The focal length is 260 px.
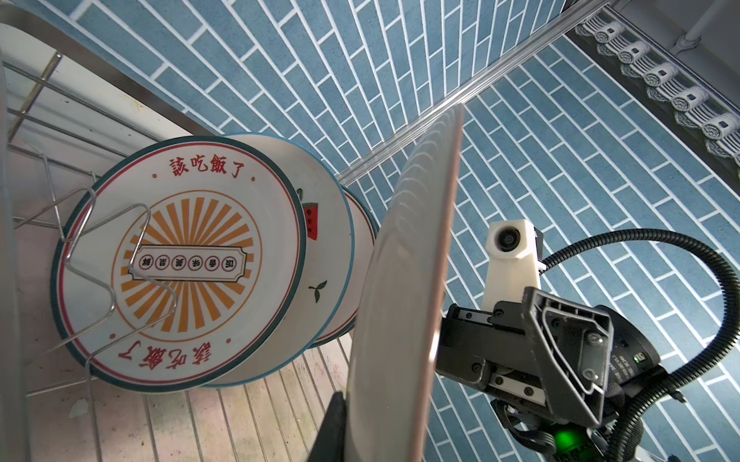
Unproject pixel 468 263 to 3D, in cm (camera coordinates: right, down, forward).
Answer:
(28.6, 2.9, 67.9)

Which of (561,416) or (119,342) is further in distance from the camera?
(119,342)

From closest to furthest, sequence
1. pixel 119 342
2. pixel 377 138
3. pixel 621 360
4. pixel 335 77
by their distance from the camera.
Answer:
pixel 119 342 → pixel 621 360 → pixel 335 77 → pixel 377 138

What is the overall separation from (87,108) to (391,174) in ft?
2.133

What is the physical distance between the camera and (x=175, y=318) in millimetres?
189

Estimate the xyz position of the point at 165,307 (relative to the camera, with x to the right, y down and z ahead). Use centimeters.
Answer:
(-14.3, 3.8, 19.1)

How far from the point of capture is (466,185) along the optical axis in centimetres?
71.2

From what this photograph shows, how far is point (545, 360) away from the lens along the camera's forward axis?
135mm

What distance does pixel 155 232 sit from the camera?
0.677 feet

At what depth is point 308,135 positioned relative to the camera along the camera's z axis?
25.25 inches

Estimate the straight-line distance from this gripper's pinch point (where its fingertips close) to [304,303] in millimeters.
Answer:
129

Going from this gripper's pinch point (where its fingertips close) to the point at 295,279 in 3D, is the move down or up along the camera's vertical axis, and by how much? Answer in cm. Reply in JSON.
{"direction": "up", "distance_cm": 3.3}

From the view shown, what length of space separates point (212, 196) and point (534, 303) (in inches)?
9.34

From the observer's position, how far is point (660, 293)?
21.34 inches

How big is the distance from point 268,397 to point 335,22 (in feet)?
1.824

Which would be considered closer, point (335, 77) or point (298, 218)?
point (298, 218)

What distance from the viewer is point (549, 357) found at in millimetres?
133

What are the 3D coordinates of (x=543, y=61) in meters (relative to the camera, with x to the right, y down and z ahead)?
(0.493, -0.480, 0.696)

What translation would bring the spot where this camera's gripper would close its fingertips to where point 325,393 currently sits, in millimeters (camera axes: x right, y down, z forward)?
(-50, 143, 289)

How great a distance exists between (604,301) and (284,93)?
0.802 m

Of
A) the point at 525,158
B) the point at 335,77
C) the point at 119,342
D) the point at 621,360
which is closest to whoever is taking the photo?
the point at 119,342

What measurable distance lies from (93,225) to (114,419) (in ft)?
0.444

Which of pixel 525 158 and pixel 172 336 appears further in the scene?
pixel 525 158

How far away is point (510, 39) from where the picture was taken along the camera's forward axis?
67.0cm

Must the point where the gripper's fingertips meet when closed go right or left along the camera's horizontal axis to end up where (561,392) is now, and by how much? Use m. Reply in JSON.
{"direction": "right", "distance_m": 0.109}

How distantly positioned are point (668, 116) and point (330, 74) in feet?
2.489

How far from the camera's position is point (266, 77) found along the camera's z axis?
482 millimetres
